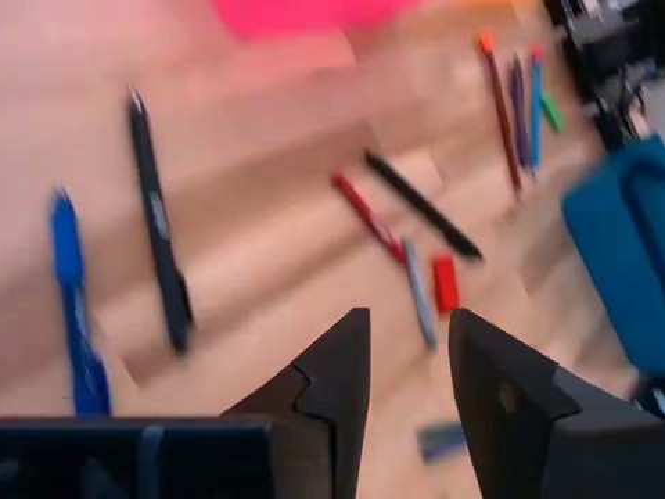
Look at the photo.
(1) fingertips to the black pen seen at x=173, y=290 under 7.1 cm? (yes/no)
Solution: no
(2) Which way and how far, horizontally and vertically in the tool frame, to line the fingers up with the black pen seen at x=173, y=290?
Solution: 11.7 cm left and 4.4 cm down
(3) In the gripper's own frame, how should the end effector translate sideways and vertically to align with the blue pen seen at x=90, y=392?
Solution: 14.1 cm left and 7.5 cm down
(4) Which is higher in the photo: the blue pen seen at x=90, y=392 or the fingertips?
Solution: the fingertips
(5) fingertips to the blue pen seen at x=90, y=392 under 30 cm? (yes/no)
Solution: yes
